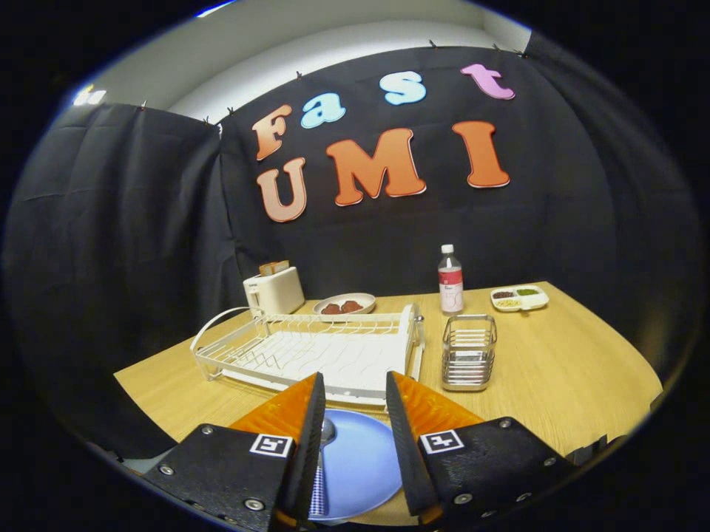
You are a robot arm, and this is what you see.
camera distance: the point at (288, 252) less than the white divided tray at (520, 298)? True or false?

False

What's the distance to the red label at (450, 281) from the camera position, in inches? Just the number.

20.5

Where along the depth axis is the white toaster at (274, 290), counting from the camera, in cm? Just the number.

69.7

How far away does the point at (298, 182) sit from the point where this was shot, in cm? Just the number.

94.8

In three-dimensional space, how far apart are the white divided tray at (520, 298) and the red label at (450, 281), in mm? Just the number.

202

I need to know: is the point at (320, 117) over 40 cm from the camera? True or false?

True

